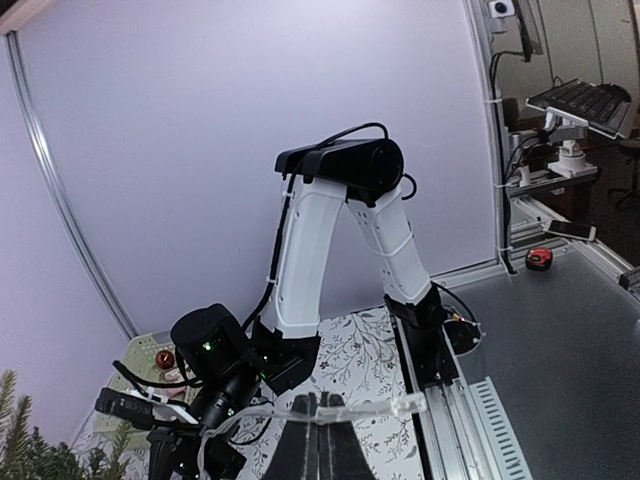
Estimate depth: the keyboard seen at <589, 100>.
Looks like 45.4 cm.

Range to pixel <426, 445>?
Its depth is about 41.3 cm.

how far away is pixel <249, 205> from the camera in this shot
Maybe 72.7 cm.

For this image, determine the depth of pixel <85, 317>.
That's 72.9 cm.

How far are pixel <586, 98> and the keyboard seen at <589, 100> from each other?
About 0.8 cm, straight-line.

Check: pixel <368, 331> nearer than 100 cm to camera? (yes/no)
Yes

